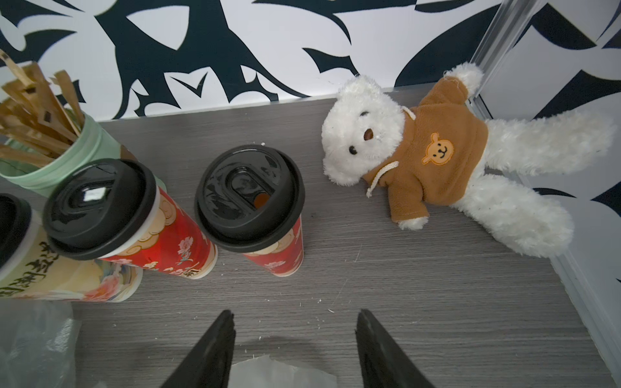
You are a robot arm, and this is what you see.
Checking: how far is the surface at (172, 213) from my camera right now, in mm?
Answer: 228 mm
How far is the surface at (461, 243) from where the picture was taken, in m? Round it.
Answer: 0.30 m
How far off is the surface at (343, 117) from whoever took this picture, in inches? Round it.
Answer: 12 in
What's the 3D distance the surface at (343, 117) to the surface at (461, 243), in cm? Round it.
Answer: 23 cm
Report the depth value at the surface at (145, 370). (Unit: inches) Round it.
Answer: 11 in
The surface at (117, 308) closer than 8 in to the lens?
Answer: No
